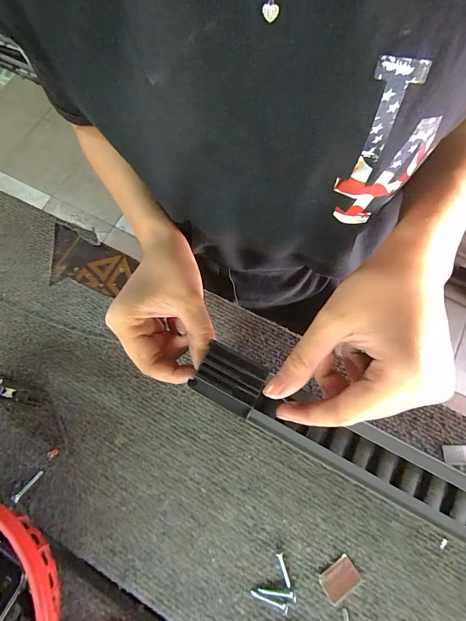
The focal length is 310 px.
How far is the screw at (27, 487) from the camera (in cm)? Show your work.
Opposite edges: (42, 469), (11, 503)
Physical size ~ 4.2 cm
Size in the image = sqrt((42 - 11)**2 + (503 - 469)**2) = 46 px
Distance = focal length * physical size / size in the image = 310 * 4.2 / 46 = 28.3 cm
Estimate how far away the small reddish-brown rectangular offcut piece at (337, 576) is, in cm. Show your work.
Opposite edges: (324, 594), (355, 565)
Physical size ~ 3.4 cm
Size in the image = sqrt((355 - 324)**2 + (594 - 565)**2) = 42 px
Distance = focal length * physical size / size in the image = 310 * 3.4 / 42 = 25.1 cm
